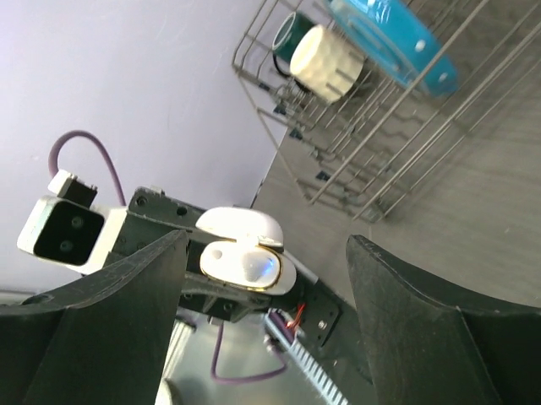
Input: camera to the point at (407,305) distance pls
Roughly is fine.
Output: 8 centimetres
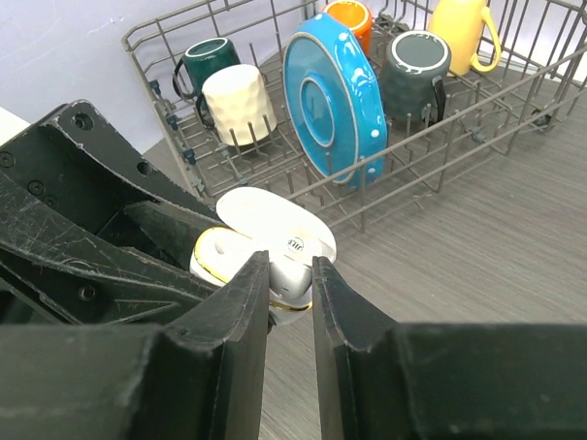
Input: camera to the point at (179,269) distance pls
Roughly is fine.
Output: 16 centimetres
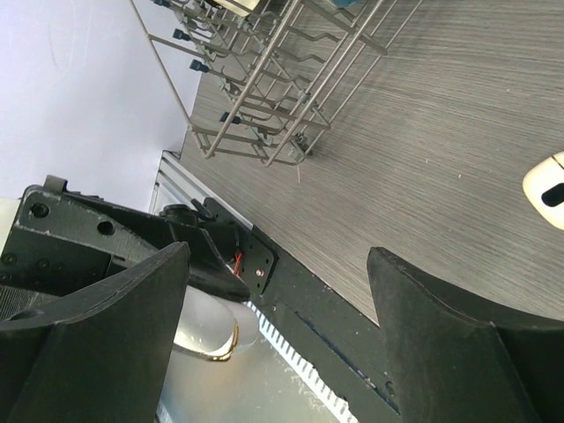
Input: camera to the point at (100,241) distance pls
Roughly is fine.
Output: 18 centimetres
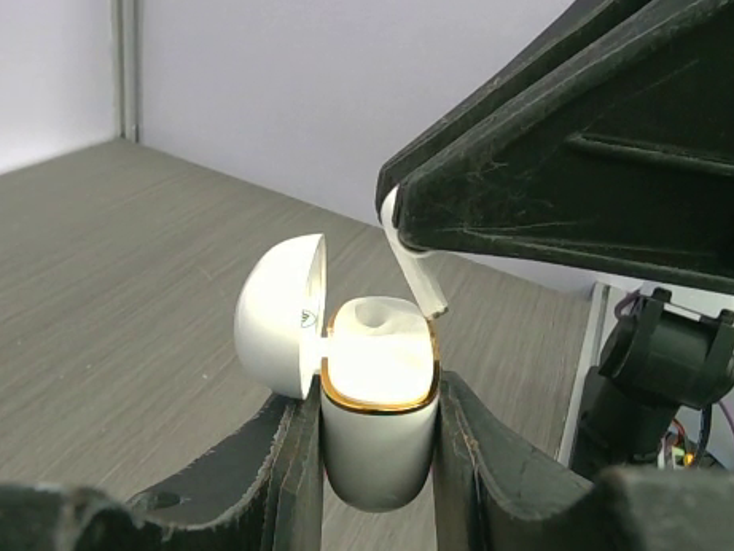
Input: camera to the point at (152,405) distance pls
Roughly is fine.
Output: 48 centimetres
